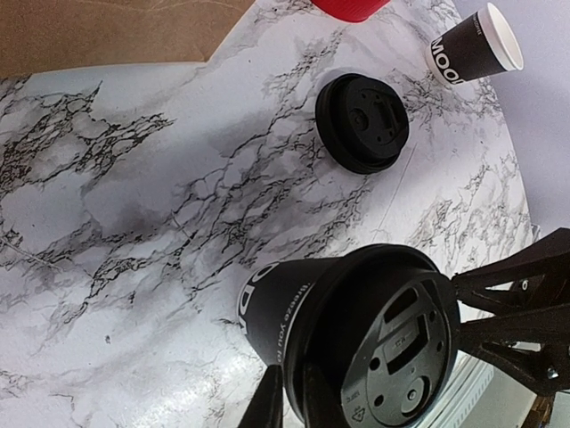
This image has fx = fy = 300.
Is the black lid at pixel column 362, row 125 right of the gripper or left of it?
=> right
How much should the end effector move right or left, up or down, and forward or back to get to the red cup at pixel column 351, row 11, in centimetres? Leave out the unit. Use signs: + is right and down and forward.
=> [5.9, -17.3, 24.7]
Does the end effector need a leftward or rightward shift to align with the black cup at pixel column 369, row 316?
=> right
what's the in-plane offset to the marble from the tool tip's line
Give it in centimetres. Leave out the unit. Positive means right and down.
=> [-8.5, -3.6]
Does the hand have to go higher or lower in its camera image to point at the black cup at pixel column 369, row 316?
=> up
What's the distance from my viewpoint to the black lid at pixel column 362, row 125, in centimetres? Leave out the unit.
=> 22.9
Point the gripper at the black lid at pixel column 362, row 125: going by the camera picture, up or down?
=> up
How far does the camera sit from the black cup at pixel column 369, row 316, in centimetres? Leave out the unit.
=> 9.2
